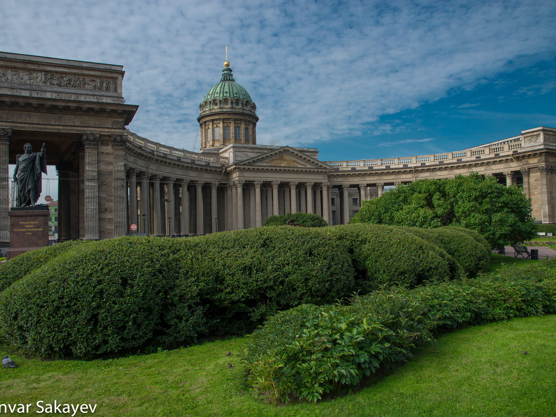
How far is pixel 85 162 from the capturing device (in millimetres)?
28341

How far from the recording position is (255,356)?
618 centimetres

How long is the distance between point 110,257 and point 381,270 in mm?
7097

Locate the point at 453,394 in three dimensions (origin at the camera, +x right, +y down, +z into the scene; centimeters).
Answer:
(255, 270, 549)

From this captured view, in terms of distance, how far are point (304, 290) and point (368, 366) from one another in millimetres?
3276

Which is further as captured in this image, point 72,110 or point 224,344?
point 72,110

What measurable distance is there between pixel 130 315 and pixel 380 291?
223 inches

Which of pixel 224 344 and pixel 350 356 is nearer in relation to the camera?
pixel 350 356

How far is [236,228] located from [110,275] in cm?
4540

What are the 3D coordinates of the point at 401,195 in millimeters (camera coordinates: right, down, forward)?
(9246, -974, 28472)

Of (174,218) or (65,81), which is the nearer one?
(65,81)

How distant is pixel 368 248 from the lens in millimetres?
11258

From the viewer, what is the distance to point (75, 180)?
111ft

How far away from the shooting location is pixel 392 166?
55.9 m

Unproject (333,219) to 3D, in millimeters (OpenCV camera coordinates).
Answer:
(11550, 2370, 78369)

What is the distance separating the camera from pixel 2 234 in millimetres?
26002

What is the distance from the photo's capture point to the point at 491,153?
1953 inches

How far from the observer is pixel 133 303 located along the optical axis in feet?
24.8

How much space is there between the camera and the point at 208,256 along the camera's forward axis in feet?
30.3

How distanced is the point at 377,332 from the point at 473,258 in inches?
421

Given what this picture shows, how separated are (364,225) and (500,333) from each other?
227 inches

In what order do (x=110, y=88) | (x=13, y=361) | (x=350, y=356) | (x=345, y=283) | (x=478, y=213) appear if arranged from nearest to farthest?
(x=350, y=356) < (x=13, y=361) < (x=345, y=283) < (x=478, y=213) < (x=110, y=88)

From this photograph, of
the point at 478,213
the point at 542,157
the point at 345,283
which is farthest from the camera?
the point at 542,157
